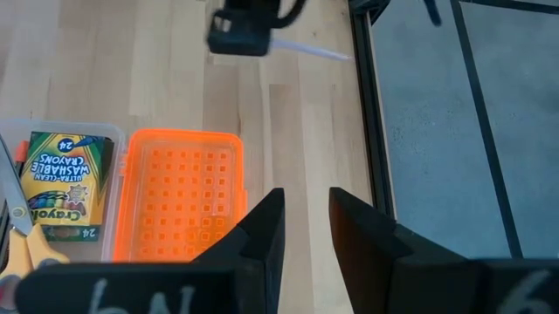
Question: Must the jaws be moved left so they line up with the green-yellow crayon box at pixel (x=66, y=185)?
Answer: yes

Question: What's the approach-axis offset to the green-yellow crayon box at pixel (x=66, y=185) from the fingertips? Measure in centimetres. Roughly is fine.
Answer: Approximately 17 cm.

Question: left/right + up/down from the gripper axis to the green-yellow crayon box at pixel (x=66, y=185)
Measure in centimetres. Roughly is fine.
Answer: 23 cm to the left; 7 cm down.

